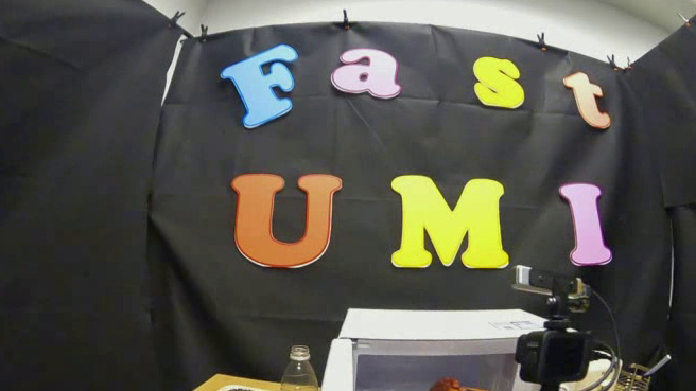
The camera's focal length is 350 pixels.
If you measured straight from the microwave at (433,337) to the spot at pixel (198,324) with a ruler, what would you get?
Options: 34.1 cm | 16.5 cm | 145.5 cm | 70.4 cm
70.4 cm
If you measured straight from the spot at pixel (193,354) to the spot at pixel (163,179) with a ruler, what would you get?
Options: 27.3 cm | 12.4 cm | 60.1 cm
60.1 cm
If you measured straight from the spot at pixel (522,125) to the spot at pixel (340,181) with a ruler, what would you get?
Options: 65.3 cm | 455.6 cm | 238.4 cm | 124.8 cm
65.3 cm
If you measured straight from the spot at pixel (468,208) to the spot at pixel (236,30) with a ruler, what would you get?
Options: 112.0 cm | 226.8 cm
112.0 cm
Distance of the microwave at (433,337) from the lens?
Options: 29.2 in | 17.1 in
17.1 in
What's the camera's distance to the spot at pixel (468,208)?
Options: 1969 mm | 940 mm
940 mm
